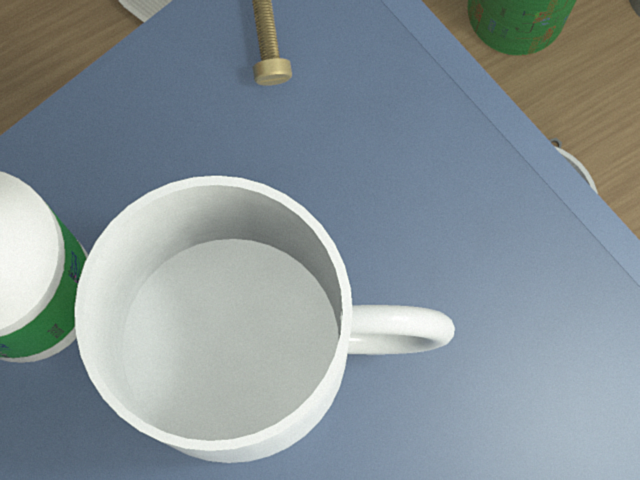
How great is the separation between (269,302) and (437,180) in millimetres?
83

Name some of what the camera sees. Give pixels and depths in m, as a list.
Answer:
- mug (228, 319): 0.539 m

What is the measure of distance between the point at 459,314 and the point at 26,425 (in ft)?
0.565

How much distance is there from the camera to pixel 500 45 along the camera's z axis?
1.021m

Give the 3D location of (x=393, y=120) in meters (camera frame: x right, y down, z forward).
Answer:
(0.029, -0.048, 0.559)

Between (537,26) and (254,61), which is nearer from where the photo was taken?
(254,61)

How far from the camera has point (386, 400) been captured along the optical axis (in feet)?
1.762

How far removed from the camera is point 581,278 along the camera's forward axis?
0.546 m

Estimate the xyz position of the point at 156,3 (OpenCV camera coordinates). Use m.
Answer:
(-0.121, -0.175, 1.035)

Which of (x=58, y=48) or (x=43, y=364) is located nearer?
(x=43, y=364)

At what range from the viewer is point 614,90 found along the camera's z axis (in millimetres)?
1035

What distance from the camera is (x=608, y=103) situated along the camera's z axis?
3.389 ft

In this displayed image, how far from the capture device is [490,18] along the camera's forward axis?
38.92 inches

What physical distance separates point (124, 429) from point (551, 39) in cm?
58.6

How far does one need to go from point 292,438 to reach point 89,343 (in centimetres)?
9.1

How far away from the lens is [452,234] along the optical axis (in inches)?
21.64

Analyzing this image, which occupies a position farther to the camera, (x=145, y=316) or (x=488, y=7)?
(x=488, y=7)

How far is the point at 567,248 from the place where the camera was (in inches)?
21.60
